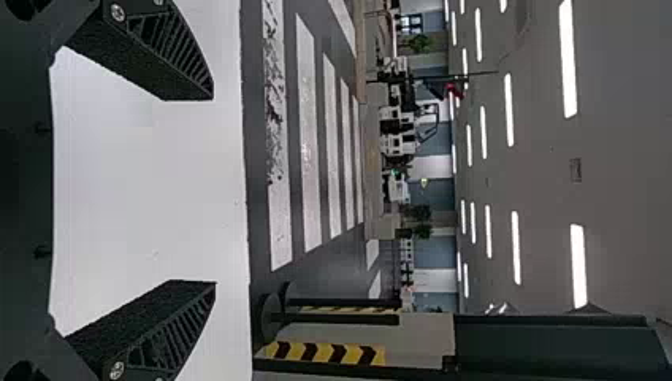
How far away does point (x=442, y=143) sit from the point where this was shot?

12.55 meters.

How far away does point (x=517, y=130) sit from the point where this was shot?

5.66 meters.

How far away does point (x=481, y=121) sit from the point where this was shot?

8.53 meters.

